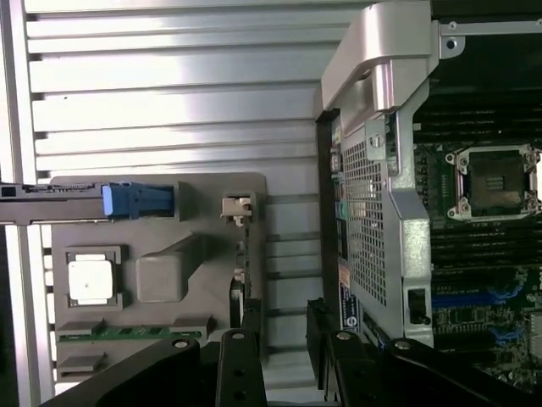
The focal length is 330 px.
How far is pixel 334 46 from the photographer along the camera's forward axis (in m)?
0.344

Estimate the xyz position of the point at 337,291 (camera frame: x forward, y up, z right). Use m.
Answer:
(0.336, -0.085, 0.068)

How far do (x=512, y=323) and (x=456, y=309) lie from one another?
62 mm

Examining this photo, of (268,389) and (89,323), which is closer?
(89,323)

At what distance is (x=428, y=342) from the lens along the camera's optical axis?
18.5 centimetres

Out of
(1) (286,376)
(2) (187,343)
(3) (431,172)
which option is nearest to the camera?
(2) (187,343)

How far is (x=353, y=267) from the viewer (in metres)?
0.283

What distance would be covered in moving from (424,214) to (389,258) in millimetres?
34

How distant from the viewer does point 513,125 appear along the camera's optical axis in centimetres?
33.2

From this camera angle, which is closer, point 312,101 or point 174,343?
point 174,343

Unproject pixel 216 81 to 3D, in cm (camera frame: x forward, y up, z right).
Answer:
(34.4, 13.0, -5.6)

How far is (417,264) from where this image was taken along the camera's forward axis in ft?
0.601

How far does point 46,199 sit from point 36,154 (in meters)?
0.196

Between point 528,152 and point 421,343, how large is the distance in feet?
1.083

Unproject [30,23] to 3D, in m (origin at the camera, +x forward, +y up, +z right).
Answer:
(0.338, 0.189, -0.246)

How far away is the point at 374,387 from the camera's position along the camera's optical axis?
3.01 inches

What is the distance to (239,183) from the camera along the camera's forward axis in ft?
1.121

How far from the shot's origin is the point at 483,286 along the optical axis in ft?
1.104

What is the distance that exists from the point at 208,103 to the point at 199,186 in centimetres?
8.8

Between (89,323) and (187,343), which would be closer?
(187,343)

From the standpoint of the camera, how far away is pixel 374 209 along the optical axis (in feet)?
0.730

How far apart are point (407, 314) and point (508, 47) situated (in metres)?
0.178

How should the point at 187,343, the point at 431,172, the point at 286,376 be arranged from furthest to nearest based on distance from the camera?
1. the point at 286,376
2. the point at 431,172
3. the point at 187,343
